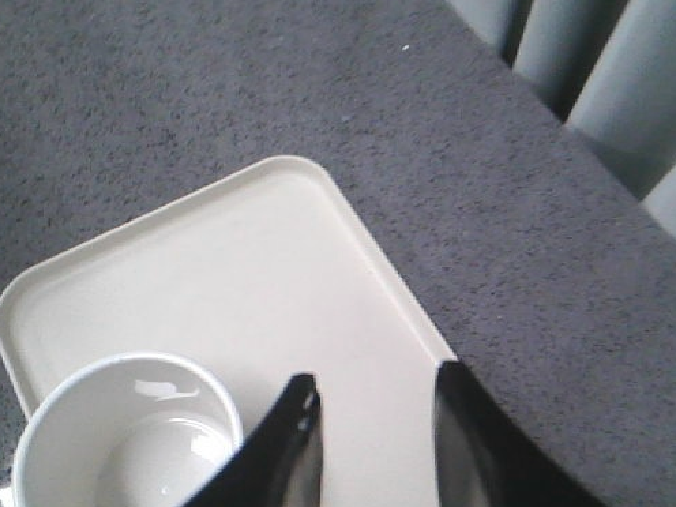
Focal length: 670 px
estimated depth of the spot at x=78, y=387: 310mm
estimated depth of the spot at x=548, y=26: 470mm
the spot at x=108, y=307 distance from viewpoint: 419mm
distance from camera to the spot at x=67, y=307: 418mm
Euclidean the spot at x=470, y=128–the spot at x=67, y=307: 298mm
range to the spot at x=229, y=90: 501mm
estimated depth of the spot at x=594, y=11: 453mm
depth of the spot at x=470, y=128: 490mm
